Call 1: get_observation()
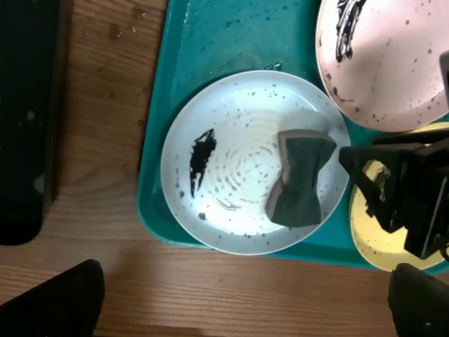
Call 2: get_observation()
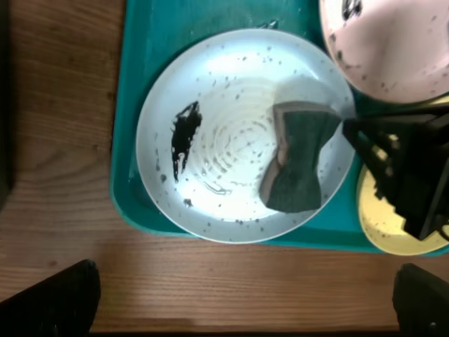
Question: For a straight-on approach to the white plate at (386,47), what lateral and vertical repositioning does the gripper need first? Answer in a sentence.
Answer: To point right at the white plate at (386,47), I need to shift 120 millimeters right and 52 millimeters up.

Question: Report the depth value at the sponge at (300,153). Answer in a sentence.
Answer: Seen from the camera, the sponge at (300,153) lies at a depth of 251 millimeters.

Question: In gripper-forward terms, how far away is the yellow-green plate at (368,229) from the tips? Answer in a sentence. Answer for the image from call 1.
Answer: Only counting the approach direction, the yellow-green plate at (368,229) is forward of the fingertip plane by 223 millimeters.

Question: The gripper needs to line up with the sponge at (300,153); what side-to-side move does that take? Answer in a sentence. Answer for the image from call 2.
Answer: Compared with the fingertips, the sponge at (300,153) sits off to the side by 44 millimeters right.

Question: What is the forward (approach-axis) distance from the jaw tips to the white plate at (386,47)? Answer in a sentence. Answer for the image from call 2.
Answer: Moving straight along its axis, the tool tip reaches the level of the white plate at (386,47) after 208 millimeters.

